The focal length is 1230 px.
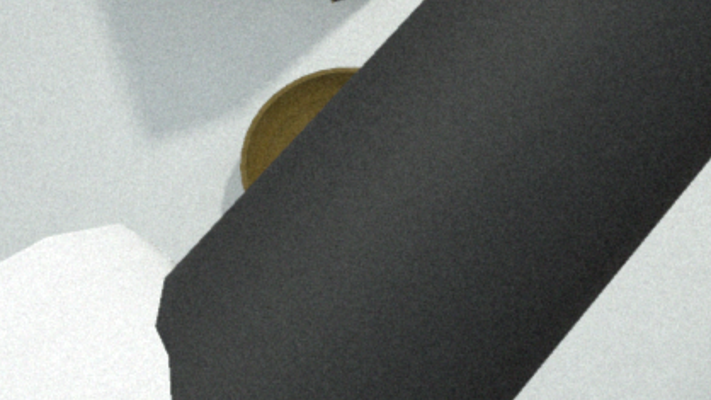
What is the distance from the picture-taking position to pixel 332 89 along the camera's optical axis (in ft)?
2.16

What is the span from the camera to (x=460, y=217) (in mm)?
211

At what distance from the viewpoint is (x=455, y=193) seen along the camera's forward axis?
0.21m

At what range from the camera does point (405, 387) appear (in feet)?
0.69

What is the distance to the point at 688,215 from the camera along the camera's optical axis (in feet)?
2.09

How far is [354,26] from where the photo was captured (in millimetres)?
694

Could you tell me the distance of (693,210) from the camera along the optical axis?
639mm

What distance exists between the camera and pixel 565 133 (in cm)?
21.5

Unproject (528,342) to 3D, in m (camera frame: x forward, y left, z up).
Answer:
(0.221, -0.031, -0.026)

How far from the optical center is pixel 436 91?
0.22 m
